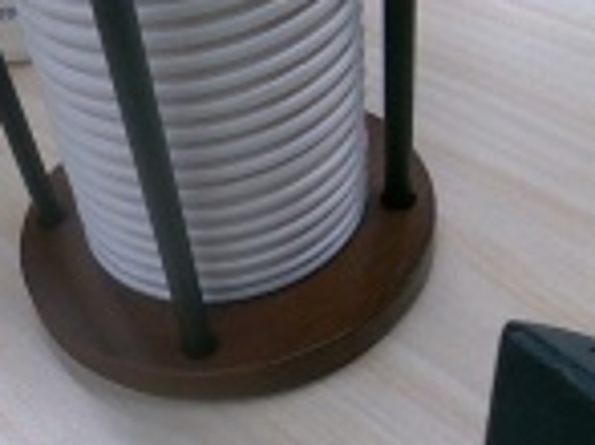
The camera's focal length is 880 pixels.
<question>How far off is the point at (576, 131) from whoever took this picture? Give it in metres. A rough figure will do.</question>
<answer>0.26</answer>
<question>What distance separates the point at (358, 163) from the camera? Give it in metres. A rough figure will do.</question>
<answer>0.22</answer>
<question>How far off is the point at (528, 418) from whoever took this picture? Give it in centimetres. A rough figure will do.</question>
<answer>10</answer>
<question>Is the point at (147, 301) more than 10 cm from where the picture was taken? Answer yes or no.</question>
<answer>yes</answer>
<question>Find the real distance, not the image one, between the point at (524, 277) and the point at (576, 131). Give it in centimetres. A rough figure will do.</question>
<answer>5</answer>
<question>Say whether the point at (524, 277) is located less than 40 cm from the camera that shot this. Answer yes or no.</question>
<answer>yes</answer>
